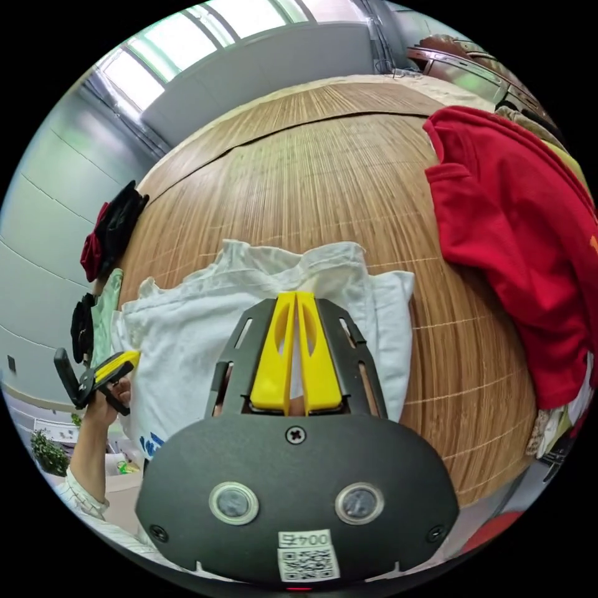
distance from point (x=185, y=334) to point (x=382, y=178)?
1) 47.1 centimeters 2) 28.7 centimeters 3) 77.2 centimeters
1
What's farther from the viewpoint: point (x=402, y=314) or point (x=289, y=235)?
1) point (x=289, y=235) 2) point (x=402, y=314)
1
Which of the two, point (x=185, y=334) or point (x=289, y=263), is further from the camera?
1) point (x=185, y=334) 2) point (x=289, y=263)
1
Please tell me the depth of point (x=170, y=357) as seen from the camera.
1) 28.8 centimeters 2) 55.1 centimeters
1
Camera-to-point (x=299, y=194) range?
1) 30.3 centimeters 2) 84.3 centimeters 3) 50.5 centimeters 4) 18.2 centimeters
1
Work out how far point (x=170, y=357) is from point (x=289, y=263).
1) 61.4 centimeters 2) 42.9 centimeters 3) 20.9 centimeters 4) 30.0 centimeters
4
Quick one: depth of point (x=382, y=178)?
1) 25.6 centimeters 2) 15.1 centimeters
1
